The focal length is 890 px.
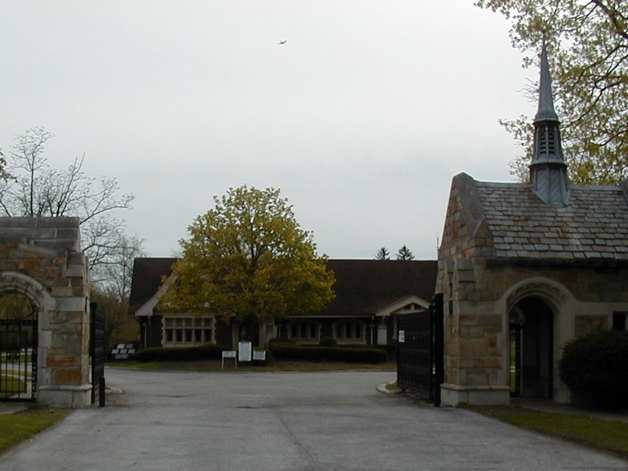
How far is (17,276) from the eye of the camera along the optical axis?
768 inches

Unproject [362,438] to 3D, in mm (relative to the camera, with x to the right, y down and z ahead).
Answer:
(798, 3345, 14674)

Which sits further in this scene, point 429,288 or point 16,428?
point 429,288

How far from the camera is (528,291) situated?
66.9 ft

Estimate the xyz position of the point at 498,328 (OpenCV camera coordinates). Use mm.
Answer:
(4141, 2081, 20068)

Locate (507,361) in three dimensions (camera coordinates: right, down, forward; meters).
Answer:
(4.35, 2.84, 20.07)

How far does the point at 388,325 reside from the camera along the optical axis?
170 ft

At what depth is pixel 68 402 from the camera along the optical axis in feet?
63.7

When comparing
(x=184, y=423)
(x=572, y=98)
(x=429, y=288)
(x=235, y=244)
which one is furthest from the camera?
(x=429, y=288)

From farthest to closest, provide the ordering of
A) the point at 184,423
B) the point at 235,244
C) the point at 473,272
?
the point at 235,244, the point at 473,272, the point at 184,423

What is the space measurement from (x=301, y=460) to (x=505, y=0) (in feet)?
54.1

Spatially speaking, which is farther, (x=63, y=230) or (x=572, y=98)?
(x=572, y=98)

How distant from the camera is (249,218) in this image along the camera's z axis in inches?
1755

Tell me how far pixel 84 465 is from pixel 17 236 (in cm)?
931

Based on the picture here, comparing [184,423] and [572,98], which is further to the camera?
[572,98]

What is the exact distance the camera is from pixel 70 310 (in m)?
19.5

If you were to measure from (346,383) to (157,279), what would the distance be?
84.2 feet

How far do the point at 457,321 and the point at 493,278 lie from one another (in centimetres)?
127

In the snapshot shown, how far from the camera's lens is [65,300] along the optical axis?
19473mm

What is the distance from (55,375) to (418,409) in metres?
8.04

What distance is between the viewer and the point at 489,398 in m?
19.9

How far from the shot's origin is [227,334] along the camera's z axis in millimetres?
51761

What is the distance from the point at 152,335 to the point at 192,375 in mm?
13311
